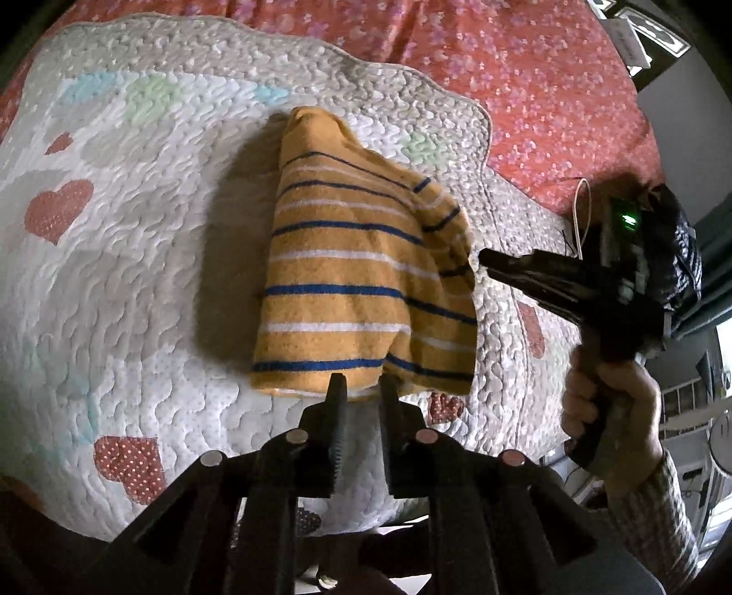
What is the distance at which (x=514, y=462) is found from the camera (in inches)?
2.54

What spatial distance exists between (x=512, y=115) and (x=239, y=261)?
54.2 cm

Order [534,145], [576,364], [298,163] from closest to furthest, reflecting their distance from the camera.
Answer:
[576,364]
[298,163]
[534,145]

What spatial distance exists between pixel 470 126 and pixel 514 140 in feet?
0.43

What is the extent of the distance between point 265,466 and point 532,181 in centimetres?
70.7

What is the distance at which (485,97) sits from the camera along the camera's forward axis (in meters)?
0.35

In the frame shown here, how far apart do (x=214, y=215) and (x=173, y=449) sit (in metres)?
0.19

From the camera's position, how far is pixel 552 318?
0.43 metres

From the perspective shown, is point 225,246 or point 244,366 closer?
point 244,366

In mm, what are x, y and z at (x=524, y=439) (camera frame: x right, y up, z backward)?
(233, -191, -327)

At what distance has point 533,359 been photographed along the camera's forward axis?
340 mm

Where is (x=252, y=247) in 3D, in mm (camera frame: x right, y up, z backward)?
(-90, 48, -210)

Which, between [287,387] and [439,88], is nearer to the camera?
[287,387]

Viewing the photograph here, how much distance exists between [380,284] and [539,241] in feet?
1.77

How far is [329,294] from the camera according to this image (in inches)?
6.67

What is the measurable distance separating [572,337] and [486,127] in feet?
1.43

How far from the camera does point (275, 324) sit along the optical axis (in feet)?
0.50

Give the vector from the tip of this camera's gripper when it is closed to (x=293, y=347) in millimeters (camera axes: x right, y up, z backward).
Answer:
(-39, 12, -22)

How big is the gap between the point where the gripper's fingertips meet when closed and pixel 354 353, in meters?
0.04

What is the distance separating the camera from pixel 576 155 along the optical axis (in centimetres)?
48.5

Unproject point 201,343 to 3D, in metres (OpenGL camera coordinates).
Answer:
(-0.107, -0.023, -0.162)

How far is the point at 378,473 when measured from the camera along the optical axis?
216 mm

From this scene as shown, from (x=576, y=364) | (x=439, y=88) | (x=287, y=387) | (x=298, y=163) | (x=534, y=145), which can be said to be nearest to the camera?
(x=287, y=387)

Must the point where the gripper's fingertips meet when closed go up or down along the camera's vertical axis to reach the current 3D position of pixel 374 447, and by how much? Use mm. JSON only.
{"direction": "down", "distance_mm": 82}

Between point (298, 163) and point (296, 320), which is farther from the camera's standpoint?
point (298, 163)

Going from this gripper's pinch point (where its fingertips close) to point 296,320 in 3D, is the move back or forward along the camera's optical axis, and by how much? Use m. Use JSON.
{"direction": "forward", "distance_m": 0.027}

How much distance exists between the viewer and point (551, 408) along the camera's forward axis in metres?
0.36
